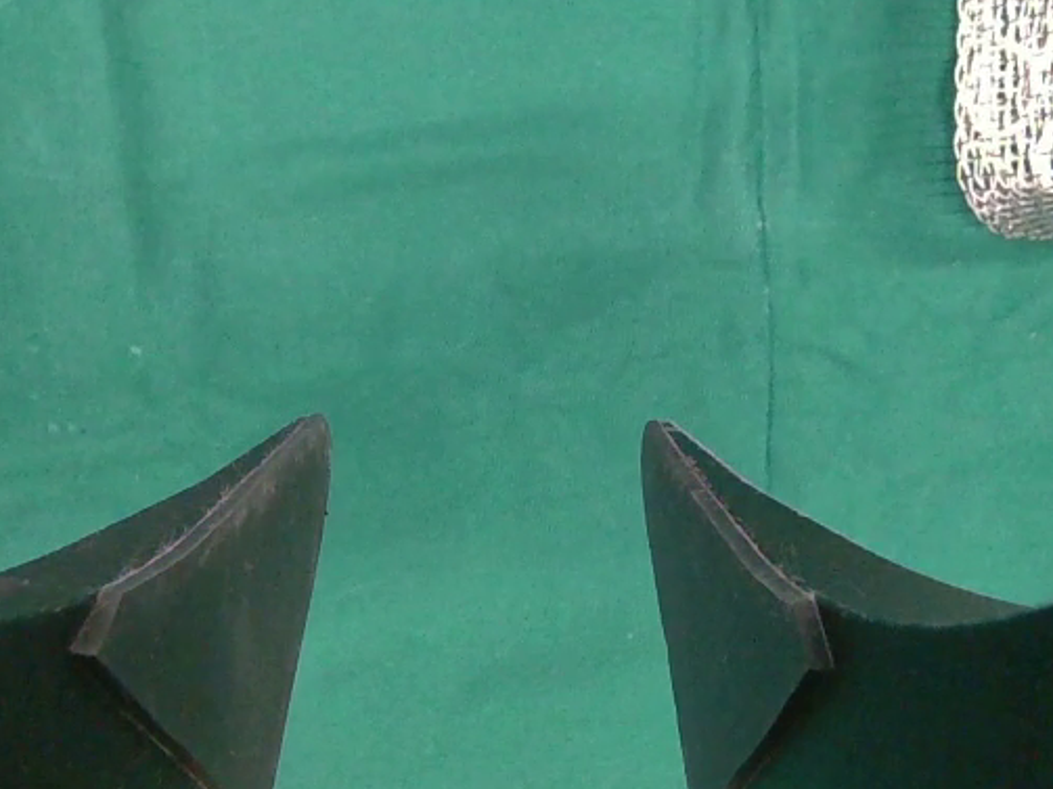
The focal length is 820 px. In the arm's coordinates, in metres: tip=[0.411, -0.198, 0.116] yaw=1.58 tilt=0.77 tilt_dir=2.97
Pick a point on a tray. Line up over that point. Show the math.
Tray: at (1049, 32)
Where the gripper would land: (441, 362)
Gap right in the picture ≈ 0.180 m
Gap up in the picture ≈ 0.097 m
Picture right, in the arm's axes = (cos(yaw), sin(yaw)) = (cos(1.58), sin(1.58)) = (-0.009, 1.000)
Picture up, in the arm's axes = (-sin(yaw), cos(yaw)) = (-1.000, -0.009)
Move = gap right * picture right + gap up * picture up = 0.180 * (-0.009, 1.000) + 0.097 * (-1.000, -0.009) = (-0.099, 0.179) m
New position = tip + move = (0.411, -0.198) + (-0.099, 0.179) = (0.312, -0.019) m
Length of the move = sqrt((-0.099)^2 + 0.179^2) = 0.205 m
Lined up before moving (within 0.02 m)? 0.205 >= 0.02, so no
